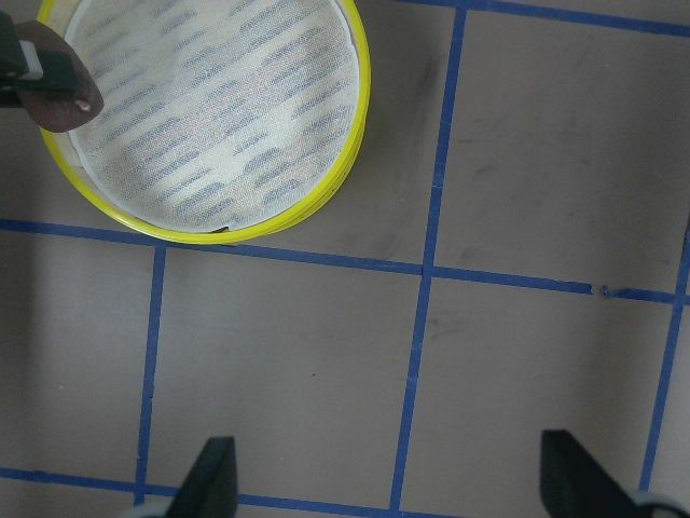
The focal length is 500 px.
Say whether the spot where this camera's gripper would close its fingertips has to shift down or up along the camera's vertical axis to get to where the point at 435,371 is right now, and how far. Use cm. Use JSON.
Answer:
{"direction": "down", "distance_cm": 4.8}

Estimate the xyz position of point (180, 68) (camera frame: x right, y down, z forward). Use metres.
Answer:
(-0.119, -0.136, 0.358)

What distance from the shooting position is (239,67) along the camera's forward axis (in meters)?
0.358

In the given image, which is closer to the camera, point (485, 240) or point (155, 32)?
point (155, 32)

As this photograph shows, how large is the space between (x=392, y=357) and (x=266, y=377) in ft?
0.392

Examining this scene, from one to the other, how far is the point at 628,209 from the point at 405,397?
267 mm

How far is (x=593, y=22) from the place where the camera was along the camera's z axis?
1.444 ft

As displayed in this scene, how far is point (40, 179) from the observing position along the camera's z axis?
0.449 meters

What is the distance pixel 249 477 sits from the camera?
1.575 ft

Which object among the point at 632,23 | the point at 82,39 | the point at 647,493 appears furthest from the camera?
the point at 647,493

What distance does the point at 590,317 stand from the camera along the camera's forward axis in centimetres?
46.7

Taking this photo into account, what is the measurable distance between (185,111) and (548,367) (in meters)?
0.385

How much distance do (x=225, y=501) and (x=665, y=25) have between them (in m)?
0.517

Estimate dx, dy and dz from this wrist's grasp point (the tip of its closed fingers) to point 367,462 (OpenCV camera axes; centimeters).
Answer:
(0.7, 13.7, 31.9)

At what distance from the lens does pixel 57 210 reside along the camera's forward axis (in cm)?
45.2

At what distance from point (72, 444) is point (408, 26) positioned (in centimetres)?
49.5

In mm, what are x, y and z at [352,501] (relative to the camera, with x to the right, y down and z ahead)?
(5, 233, 483)

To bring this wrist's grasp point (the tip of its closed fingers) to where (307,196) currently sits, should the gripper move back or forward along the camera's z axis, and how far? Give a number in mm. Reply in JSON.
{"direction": "forward", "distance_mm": 176}

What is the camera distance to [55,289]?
1.509ft

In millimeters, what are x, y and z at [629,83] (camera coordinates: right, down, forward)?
(252, -157, 446)

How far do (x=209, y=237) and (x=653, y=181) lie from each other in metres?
0.394

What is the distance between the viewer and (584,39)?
17.39 inches

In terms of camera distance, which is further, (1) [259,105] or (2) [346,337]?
(2) [346,337]

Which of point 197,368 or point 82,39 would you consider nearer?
point 82,39

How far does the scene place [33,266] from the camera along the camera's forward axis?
18.00 inches

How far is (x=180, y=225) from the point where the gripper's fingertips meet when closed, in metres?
0.252

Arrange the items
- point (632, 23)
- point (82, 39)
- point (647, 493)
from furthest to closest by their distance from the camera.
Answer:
point (647, 493), point (632, 23), point (82, 39)
